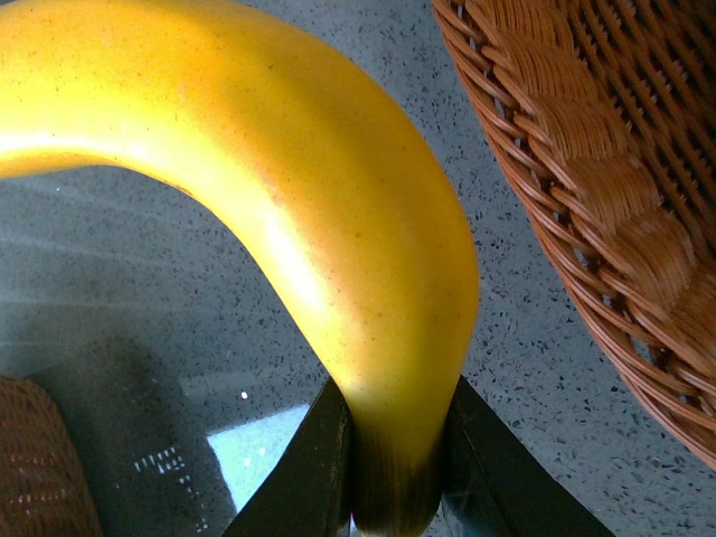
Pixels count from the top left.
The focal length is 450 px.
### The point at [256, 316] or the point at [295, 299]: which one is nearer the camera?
the point at [295, 299]

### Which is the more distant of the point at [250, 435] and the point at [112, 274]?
the point at [112, 274]

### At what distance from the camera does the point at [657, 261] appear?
about 13.6 cm

